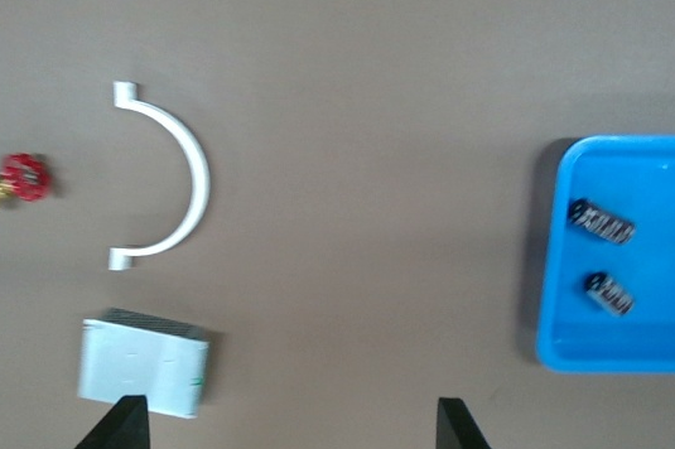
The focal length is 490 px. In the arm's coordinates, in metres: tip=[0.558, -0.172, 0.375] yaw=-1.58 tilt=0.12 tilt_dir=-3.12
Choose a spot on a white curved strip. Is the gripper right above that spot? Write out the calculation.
White curved strip: pixel (121, 257)
Where the gripper would land: (312, 223)
Gap right in the image ~ -0.205 m
Gap up in the image ~ -0.029 m
Image right, in the arm's axes = (cos(yaw), sin(yaw)) = (cos(-1.58), sin(-1.58)) = (-0.009, -1.000)
Image up, in the arm's axes = (-sin(yaw), cos(yaw)) = (1.000, -0.009)
Move = gap right * image right + gap up * image up = -0.205 * (-0.009, -1.000) + (-0.029) * (1.000, -0.009) = (-0.027, 0.205) m
Goal = tip + move = (0.558, -0.172) + (-0.027, 0.205) = (0.531, 0.033) m
Distance to move = sqrt((-0.027)**2 + 0.205**2) = 0.207 m
Lined up (within 0.02 m)? 0.207 >= 0.02, so no
